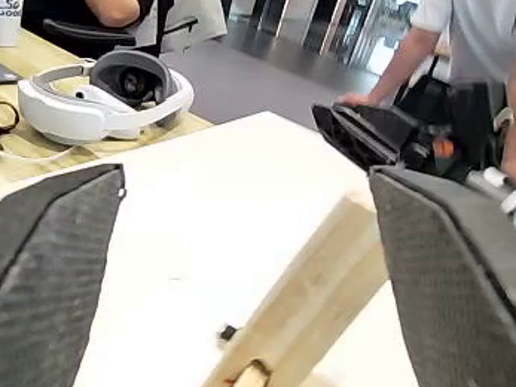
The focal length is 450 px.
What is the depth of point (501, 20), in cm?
116.0
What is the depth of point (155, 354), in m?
0.369
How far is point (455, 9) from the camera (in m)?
1.253
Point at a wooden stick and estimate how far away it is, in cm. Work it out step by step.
Pixel: (289, 332)
Opposite edges: (237, 339), (296, 386)
Span in pixels = sqrt((296 - 237)^2 + (386 - 339)^2) = 75 px
Physical span ≈ 2.8 cm
Depth = focal length * physical span / span in pixels = 450 * 2.8 / 75 = 16.8 cm
